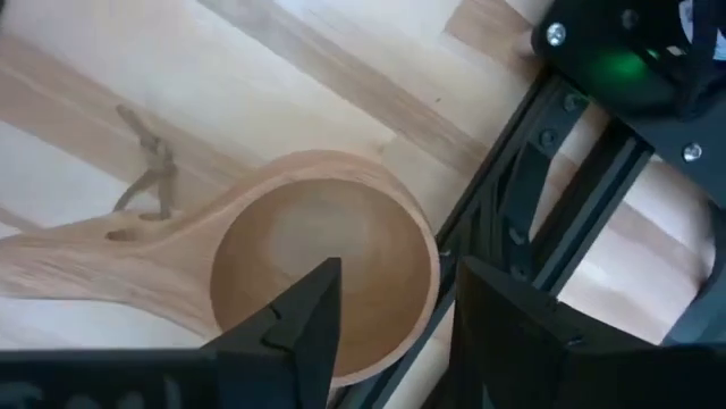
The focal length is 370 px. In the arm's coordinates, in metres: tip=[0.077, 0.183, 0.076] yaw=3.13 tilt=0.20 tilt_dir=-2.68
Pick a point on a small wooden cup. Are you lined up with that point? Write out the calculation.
Small wooden cup: at (197, 267)
Going straight down, the gripper lands at: (355, 199)
Offset right in the image ≈ -0.064 m
Offset up in the image ≈ -0.008 m
Image right, in the arm's axes = (cos(yaw), sin(yaw)) = (cos(3.13), sin(3.13)) = (-1.000, 0.012)
Image up, in the arm's axes = (-sin(yaw), cos(yaw)) = (-0.012, -1.000)
Move = offset right × image right + offset up × image up = -0.064 × (-1.000, 0.012) + (-0.008) × (-0.012, -1.000) = (0.064, 0.007) m
New position = tip + move = (0.077, 0.183) + (0.064, 0.007) = (0.141, 0.190) m
Distance to move = √(0.064² + 0.007²) = 0.064 m
Lined up (within 0.02 m)? 0.064 ≥ 0.02, so no
